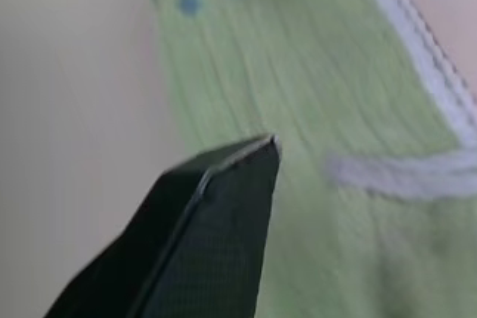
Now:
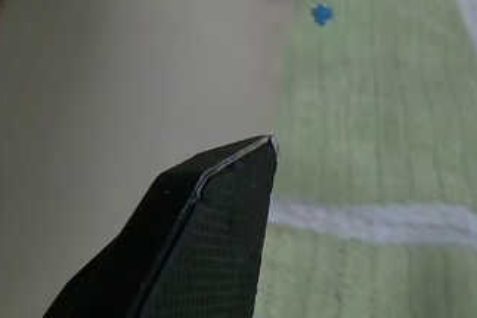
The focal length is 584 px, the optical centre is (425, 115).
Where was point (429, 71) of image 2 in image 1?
[325, 26]
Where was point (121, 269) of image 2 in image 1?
on the gripper
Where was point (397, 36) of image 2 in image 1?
out of view
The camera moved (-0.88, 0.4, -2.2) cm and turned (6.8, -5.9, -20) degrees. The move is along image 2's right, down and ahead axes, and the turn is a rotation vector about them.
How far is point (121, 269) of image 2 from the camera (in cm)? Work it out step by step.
Match in image 1: it moves with the camera, so can't triangulate
Estimated depth ≈ 6.0 cm
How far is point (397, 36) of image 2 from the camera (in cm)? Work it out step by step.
Match in image 1: out of view, so can't triangulate
Estimated depth ≈ 30.0 cm
